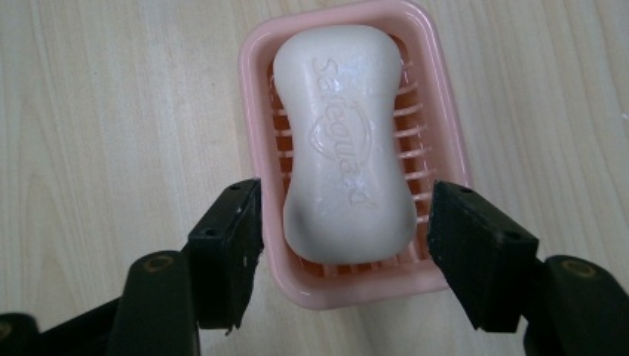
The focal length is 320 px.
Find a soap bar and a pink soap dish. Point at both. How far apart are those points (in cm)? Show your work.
Soap bar: pixel (350, 214), depth ≈ 11.4 cm
Pink soap dish: pixel (322, 287), depth ≈ 12.9 cm
Offset in the image plane ≈ 3.2 cm
Depth offset = 12.9 − 11.4 = 1.5 cm
Straight-line distance = √(offset in the image plane² + depth offset²) = √(3.2² + 1.5²) = 3.5 cm
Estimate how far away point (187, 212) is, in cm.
16.5
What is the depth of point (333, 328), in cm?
15.8
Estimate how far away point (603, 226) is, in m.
0.158
